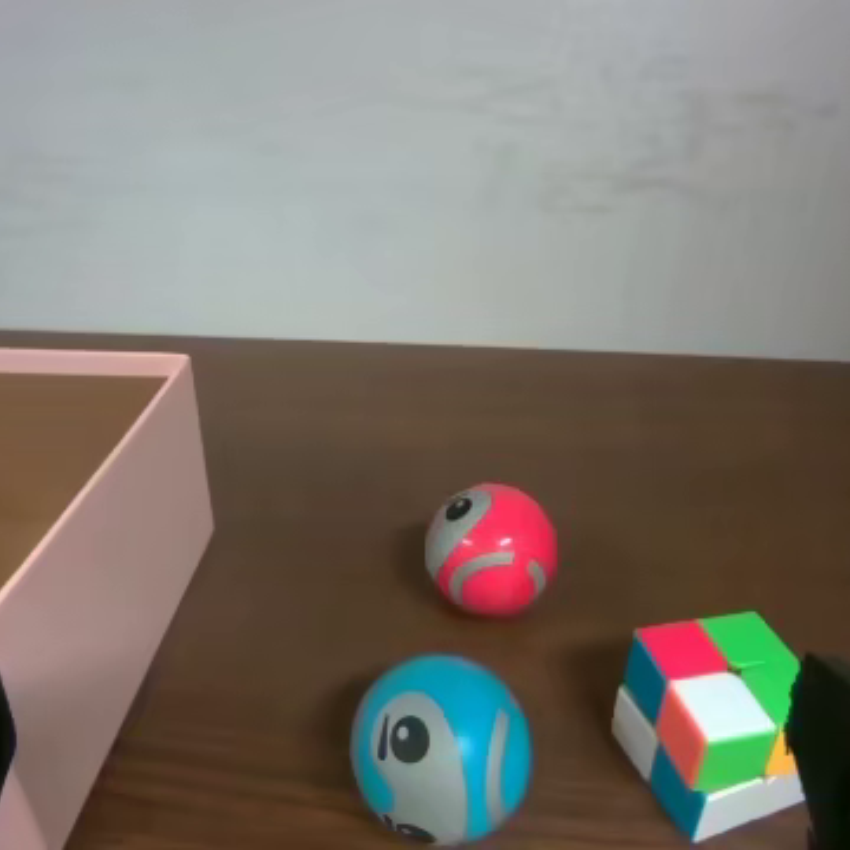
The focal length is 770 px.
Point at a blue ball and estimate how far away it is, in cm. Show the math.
Location: (442, 756)
Edges: (352, 750), (530, 750)
Span in pixels = 530 - 352 = 178 px
Physical span ~ 5.7 cm
Depth = focal length * physical span / span in pixels = 770 * 5.7 / 178 = 24.7 cm
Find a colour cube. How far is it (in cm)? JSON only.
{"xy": [704, 695], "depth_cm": 25.1}
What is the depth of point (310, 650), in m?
0.337
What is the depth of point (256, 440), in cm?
50.0
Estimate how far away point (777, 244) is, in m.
0.572
